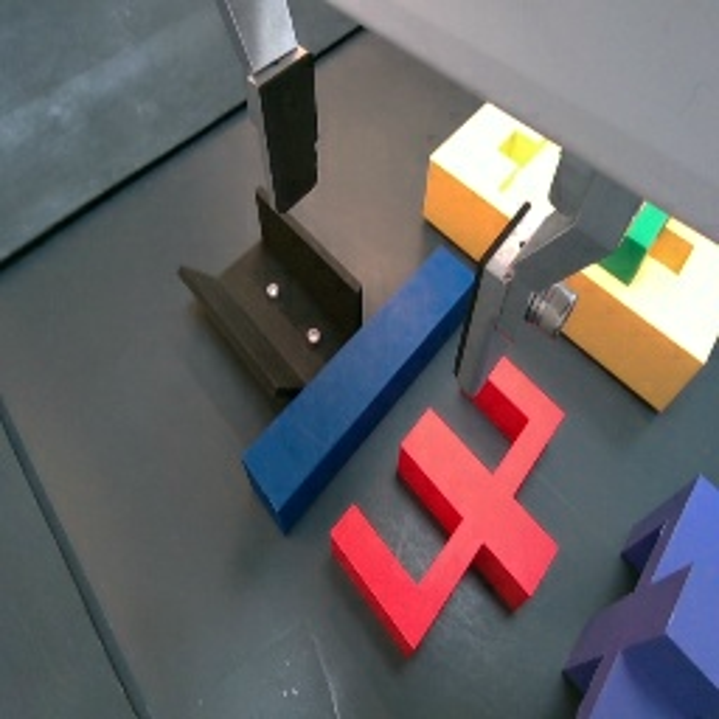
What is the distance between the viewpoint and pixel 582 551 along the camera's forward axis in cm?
28.4

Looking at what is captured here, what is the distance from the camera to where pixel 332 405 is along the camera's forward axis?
28.9 cm

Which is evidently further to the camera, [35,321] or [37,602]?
[35,321]

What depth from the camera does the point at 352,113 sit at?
492 mm

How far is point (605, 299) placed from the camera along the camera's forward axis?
1.028 feet

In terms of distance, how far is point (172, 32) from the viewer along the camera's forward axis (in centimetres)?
45.4

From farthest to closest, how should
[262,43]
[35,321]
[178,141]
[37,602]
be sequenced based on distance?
[178,141] → [35,321] → [37,602] → [262,43]

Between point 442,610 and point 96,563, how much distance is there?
0.222 metres

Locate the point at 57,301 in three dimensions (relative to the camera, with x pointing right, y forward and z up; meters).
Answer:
(-0.254, 0.375, 0.037)

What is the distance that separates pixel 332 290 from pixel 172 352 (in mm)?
135

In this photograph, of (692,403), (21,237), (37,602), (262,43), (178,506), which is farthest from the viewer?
(21,237)

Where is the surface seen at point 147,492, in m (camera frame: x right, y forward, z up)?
(-0.142, 0.302, -0.070)

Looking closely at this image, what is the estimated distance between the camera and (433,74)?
1.720 ft

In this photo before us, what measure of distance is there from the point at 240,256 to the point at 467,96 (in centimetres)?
30.5

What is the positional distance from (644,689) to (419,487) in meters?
0.139

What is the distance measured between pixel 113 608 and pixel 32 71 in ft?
1.216

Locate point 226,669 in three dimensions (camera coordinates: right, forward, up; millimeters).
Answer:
(-74, 255, -137)

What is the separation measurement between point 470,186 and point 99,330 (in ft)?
1.047

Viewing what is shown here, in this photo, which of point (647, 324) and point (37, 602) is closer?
point (37, 602)

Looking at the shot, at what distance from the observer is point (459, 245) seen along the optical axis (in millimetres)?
398

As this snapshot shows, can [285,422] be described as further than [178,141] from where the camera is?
No

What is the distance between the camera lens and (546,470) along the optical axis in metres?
0.309

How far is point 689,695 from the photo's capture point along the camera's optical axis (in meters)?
0.178
